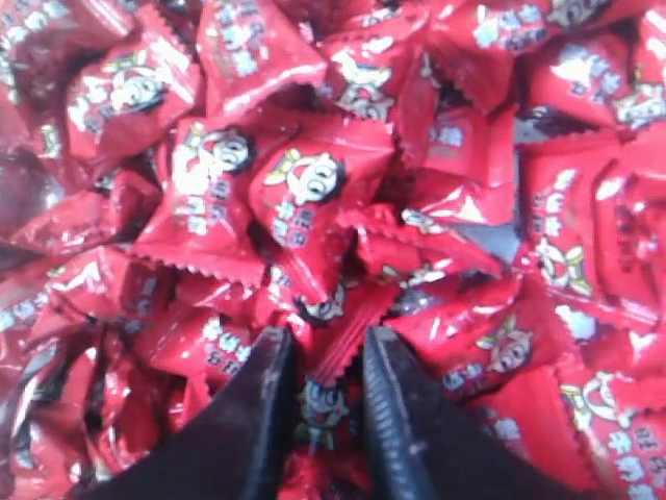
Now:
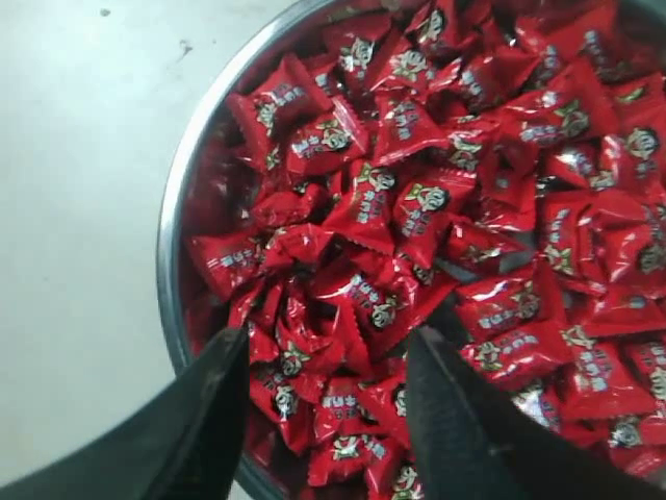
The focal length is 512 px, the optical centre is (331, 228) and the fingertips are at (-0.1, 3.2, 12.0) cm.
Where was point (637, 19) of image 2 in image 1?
out of view
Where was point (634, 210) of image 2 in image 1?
out of view
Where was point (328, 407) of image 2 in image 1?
out of view
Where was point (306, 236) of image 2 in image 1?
[95, 273]
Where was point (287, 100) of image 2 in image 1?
[30, 28]
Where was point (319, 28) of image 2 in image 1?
out of view
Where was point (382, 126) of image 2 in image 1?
[203, 53]
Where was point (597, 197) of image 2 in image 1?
[631, 143]
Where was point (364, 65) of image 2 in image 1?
out of view
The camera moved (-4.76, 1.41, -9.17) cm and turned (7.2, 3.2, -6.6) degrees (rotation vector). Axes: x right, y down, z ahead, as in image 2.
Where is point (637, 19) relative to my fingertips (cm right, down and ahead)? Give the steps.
Same point in image 1: out of view, so can't triangulate
Estimated depth ≈ 18.7 cm
Right of the camera = (x - centre x) · depth / focal length = (637 - 331) · 18.7 / 512 = 11.2 cm
Down from the camera = (y - centre y) · depth / focal length = (19 - 228) · 18.7 / 512 = -7.6 cm
From the fingertips = (right, down, depth) - fingertips = (11.2, -7.6, 18.7) - (-0.1, 3.2, 12.0) = (11.3, -10.8, 6.7) cm
Between the fingers? no
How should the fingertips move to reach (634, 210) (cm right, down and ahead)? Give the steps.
Same point in image 1: out of view, so can't triangulate
Estimated depth ≈ 18.0 cm
Right of the camera ≈ 10.5 cm
Down from the camera ≈ -0.6 cm
From the fingertips = (right, down, depth) - fingertips = (10.5, -0.6, 18.0) - (-0.1, 3.2, 12.0) = (10.6, -3.8, 6.0) cm
Between the fingers? no
